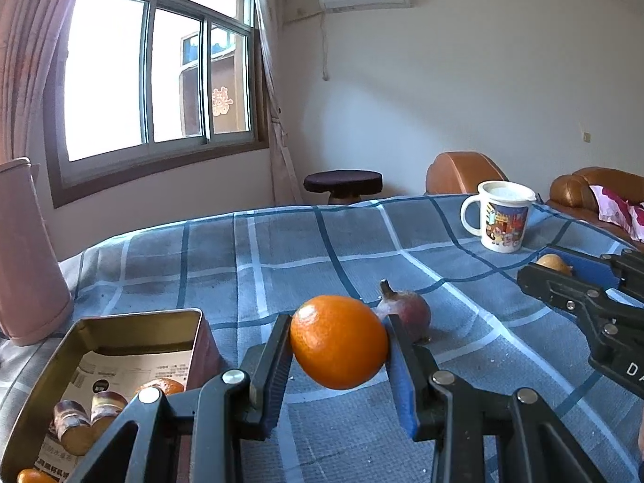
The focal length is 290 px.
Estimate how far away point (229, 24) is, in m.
1.555
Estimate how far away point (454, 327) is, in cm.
25.3
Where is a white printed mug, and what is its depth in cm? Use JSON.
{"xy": [506, 204], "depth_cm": 36.5}
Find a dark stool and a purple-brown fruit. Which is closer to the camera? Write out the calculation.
Dark stool: pixel (346, 185), depth ≈ 208.5 cm
Purple-brown fruit: pixel (406, 304), depth ≈ 22.7 cm
Comparison: 22.7 < 208.5
Closer: purple-brown fruit
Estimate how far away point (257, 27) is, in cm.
182.1
